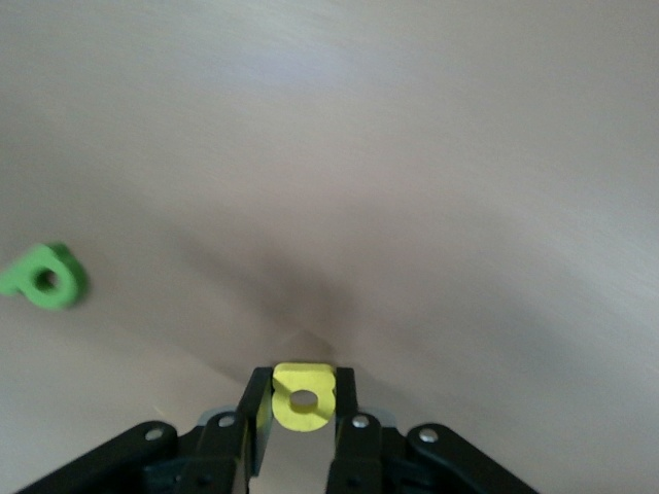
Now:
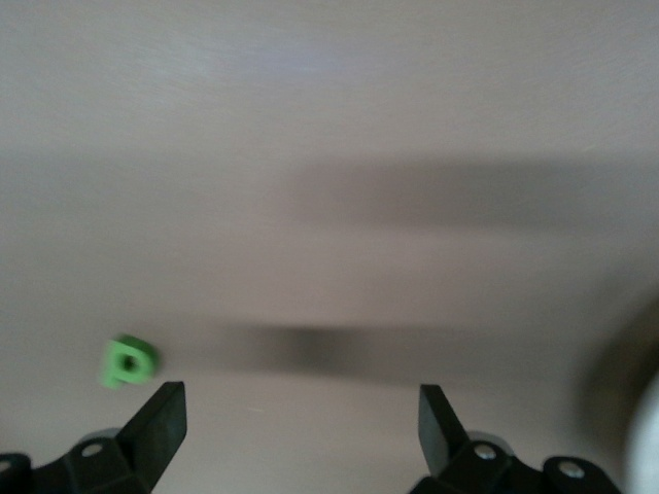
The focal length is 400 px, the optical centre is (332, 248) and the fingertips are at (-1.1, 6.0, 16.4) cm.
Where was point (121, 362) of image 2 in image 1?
[36, 274]
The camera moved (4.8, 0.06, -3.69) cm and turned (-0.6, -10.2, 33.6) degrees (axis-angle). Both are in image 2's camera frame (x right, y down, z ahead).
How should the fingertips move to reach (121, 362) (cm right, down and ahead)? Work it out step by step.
Match in image 1: (36, 274)
Lens distortion: small
Without the rotation = (36, 274) rotated by (0.6, 10.2, -33.6) degrees = (186, 393)
Disparity in x = 186 - 121 = 65 px
Pixels from centre = 186 - 332 = -146 px
Depth = (focal length * move right - pixels from centre * move ahead) / disparity = (400 * 4.8 - (-146) * (-3.69)) / 65 = (1920 - 538.74) / 65 = 1381.26 / 65 = 21.3 cm
Right of the camera = (x - centre x) * depth / focal length = (121 - 332) * 21.3 / 400 = -11.2 cm
Down from the camera = (y - centre y) * depth / focal length = (362 - 248) * 21.3 / 400 = 6.1 cm
From the fingertips = (right, down, depth) - fingertips = (-11.2, 6.1, 21.3) - (-1.1, 6.0, 16.4) = (-10.1, 0.1, 4.9) cm
Between the fingers? no
